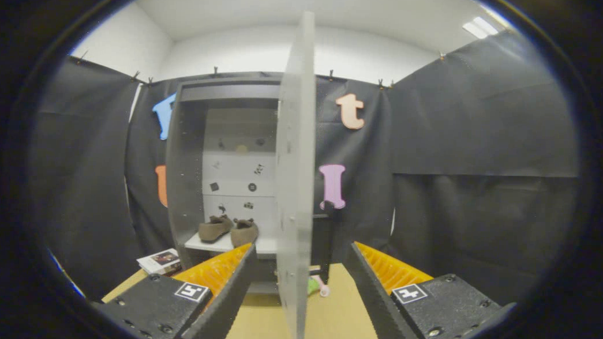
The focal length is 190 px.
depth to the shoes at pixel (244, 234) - 590 mm
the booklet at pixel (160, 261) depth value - 628 mm
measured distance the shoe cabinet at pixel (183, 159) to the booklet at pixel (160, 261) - 618 mm
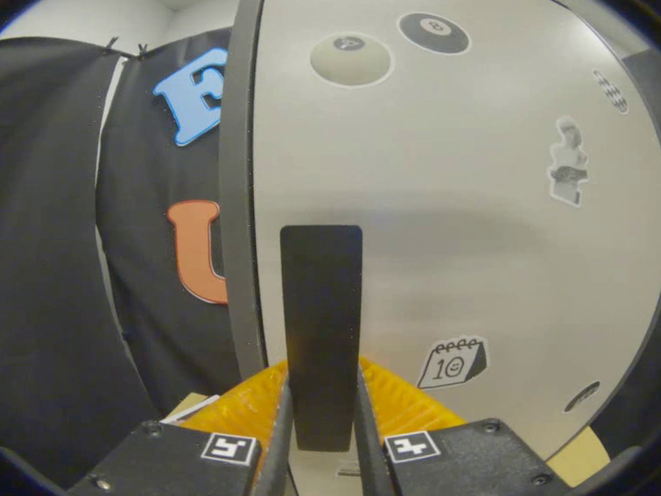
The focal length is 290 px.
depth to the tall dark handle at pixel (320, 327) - 106 mm
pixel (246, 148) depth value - 119 mm
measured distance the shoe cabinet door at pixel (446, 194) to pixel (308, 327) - 87 mm
